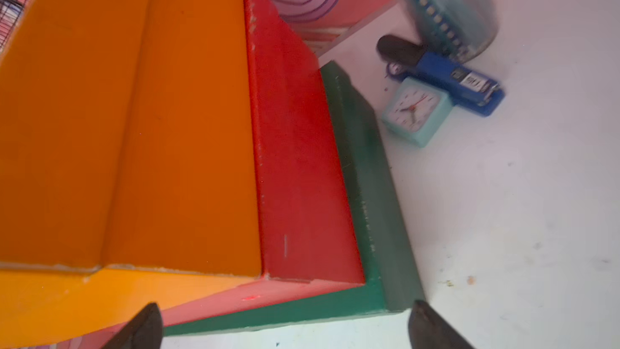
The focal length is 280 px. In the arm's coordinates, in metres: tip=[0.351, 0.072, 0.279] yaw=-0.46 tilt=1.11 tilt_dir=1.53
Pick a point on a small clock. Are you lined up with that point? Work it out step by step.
Small clock: pixel (420, 106)
Where the gripper would land, going straight down: (464, 323)
Gap right in the picture ≈ 0.016 m (as if seen from straight overhead; perspective puts the point's pixel left of the landing spot)
Gap up in the picture ≈ 0.216 m
Picture right, in the arm's axes = (cos(yaw), sin(yaw)) = (cos(-0.46), sin(-0.46)) = (0.896, -0.444)
Picture up, in the arm's axes = (-sin(yaw), cos(yaw)) = (0.444, 0.896)
Move = gap right · picture right + gap up · picture up = 0.016 · (0.896, -0.444) + 0.216 · (0.444, 0.896) = (0.110, 0.186) m
Target = tip + move = (0.351, 0.072) + (0.110, 0.186) = (0.461, 0.258) m
Distance to move = √(0.110² + 0.186²) = 0.216 m
Lined up (within 0.02 m)? 0.216 ≥ 0.02, so no
